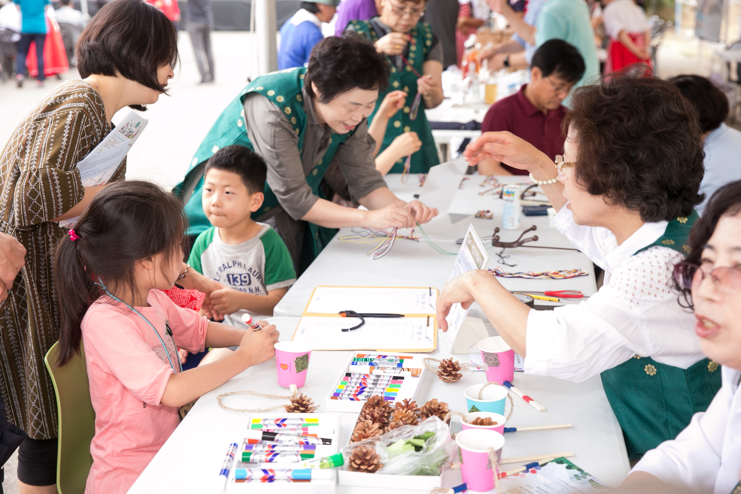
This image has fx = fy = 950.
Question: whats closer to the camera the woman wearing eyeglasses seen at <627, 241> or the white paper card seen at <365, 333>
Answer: The woman wearing eyeglasses.

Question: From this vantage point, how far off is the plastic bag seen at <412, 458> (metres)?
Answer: 1.57 m.

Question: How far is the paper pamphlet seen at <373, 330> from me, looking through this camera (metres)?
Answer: 2.09 m.

